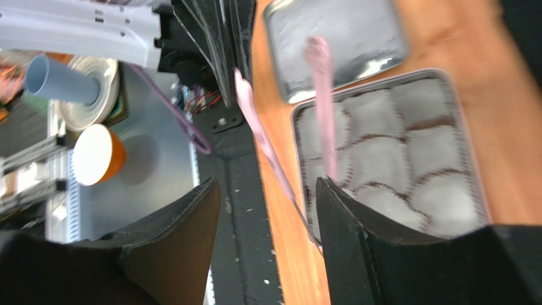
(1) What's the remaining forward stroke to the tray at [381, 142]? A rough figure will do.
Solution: 14 centimeters
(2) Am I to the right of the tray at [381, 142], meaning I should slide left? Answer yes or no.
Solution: no
